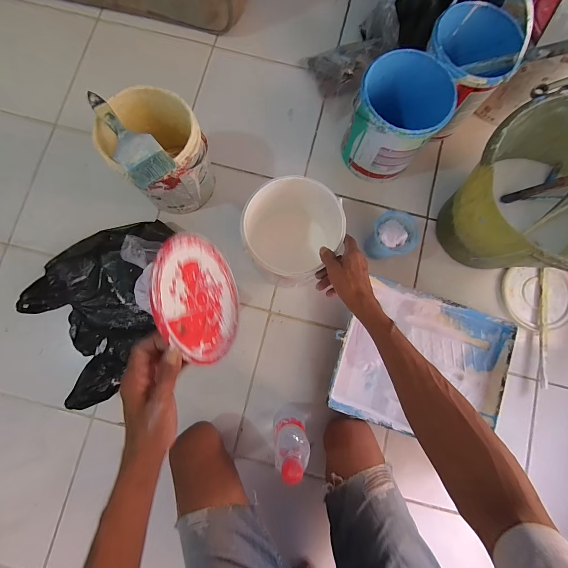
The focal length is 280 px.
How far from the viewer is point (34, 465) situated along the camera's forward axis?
0.67 m

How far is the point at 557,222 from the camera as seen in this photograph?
0.64 m

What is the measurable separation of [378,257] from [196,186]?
0.42 m

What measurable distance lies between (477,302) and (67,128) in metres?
1.10

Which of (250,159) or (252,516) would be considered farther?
(250,159)

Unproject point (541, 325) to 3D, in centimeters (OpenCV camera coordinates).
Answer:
(59.7, 9.5, 65.9)

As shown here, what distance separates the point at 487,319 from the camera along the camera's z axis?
61.7 cm

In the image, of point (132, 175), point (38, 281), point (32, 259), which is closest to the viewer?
point (132, 175)

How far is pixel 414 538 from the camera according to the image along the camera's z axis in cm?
44.1

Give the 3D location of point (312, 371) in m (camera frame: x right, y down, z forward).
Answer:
(0.065, 0.202, 0.655)

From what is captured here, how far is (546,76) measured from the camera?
602 millimetres

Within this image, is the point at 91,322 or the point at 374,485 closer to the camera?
the point at 374,485

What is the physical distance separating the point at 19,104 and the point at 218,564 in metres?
1.16

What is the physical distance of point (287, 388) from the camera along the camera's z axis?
63.6 centimetres

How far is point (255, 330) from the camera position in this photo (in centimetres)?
66.1

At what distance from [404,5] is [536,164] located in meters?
0.44

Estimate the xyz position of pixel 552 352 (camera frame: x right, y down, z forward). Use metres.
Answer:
(0.655, 0.168, 0.696)

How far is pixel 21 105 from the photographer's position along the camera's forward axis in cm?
78.1

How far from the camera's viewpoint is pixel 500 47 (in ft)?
1.95

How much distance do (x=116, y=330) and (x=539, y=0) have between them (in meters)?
1.14

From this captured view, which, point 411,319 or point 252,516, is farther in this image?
point 411,319

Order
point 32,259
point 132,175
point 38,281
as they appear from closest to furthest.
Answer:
point 132,175 → point 38,281 → point 32,259

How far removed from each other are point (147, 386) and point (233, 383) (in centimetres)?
35.8
